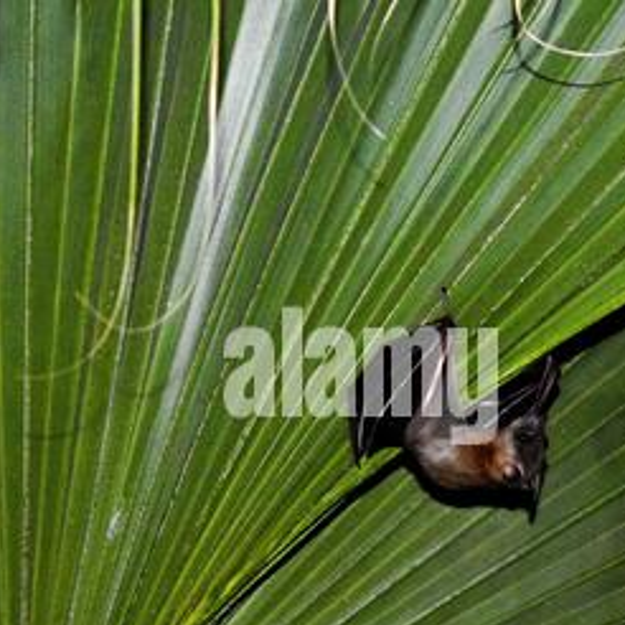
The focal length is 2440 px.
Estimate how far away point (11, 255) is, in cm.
108.0
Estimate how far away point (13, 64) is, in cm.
105.1
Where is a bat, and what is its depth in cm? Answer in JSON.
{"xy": [448, 428], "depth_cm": 114.7}
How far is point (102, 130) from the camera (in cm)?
106.5
